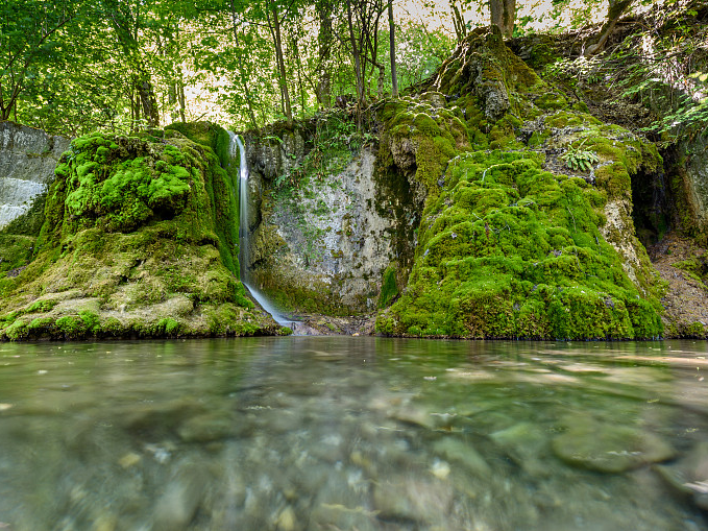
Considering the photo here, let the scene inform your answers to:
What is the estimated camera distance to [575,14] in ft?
46.4

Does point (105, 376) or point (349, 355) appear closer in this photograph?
point (105, 376)

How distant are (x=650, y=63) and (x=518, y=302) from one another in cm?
818

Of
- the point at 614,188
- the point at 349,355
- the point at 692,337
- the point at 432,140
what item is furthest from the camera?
the point at 432,140

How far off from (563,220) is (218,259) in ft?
23.0

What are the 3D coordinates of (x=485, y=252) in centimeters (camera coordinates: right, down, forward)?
(235, -23, 626)

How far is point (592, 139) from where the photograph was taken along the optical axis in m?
8.17

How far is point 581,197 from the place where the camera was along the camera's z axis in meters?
7.00

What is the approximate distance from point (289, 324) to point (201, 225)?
9.90 ft

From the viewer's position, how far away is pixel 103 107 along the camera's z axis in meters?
10.9

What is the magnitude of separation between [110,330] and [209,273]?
6.73 feet

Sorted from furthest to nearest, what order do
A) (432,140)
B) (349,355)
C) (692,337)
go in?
1. (432,140)
2. (692,337)
3. (349,355)

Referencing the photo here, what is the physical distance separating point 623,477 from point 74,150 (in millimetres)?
9877

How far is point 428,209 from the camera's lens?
8.04 meters

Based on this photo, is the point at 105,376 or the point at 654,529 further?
the point at 105,376

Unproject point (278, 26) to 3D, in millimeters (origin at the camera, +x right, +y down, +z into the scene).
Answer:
(-2698, -8496, 11906)

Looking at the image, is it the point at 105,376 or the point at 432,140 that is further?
the point at 432,140

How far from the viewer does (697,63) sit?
27.9 feet

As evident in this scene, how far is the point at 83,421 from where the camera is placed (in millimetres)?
1192

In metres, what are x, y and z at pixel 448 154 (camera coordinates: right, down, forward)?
(2.37, -2.80, 8.69)

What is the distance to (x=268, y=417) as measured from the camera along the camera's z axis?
1.32m

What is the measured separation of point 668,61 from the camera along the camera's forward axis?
8401mm

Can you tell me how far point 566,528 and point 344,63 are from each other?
1588 cm
